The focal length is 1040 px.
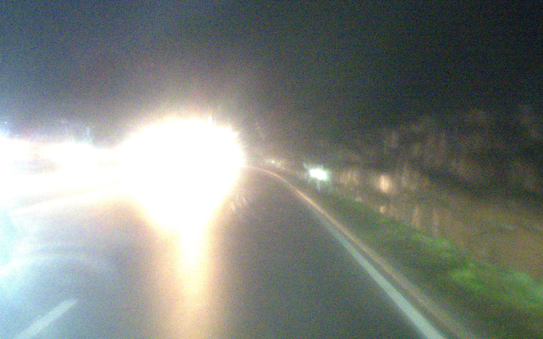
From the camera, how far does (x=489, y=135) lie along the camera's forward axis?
46.0ft

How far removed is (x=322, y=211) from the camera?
1084 inches

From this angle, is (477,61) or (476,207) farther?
(477,61)

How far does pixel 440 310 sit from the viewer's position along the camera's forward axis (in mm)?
9970

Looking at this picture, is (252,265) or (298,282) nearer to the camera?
(298,282)

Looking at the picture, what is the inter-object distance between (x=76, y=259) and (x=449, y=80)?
32.7 metres

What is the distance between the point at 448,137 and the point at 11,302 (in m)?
8.68

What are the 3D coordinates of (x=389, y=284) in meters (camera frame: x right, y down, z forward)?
(1.39, 1.35, 12.34)

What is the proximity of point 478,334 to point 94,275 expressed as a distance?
5816 millimetres

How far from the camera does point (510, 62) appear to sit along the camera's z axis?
97.9ft

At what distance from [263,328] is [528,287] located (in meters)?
2.93

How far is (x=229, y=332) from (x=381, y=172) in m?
16.7

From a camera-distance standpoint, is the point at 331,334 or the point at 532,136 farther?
the point at 532,136

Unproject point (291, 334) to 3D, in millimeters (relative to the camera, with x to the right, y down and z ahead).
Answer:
(174, 1400, 8881)

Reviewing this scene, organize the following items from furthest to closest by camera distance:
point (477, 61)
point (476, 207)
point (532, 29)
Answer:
point (477, 61) → point (532, 29) → point (476, 207)

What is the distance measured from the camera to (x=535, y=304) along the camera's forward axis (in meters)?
9.36

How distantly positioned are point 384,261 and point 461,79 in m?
26.6

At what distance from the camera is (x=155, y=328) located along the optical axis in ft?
29.9

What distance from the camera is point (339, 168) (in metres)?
37.8

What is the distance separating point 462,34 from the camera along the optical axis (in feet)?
127

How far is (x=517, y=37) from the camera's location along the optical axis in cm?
2835

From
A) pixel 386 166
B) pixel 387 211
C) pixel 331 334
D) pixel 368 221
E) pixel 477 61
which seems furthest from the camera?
pixel 477 61

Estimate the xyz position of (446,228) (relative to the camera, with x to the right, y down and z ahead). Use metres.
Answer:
(2.56, 0.86, 15.23)
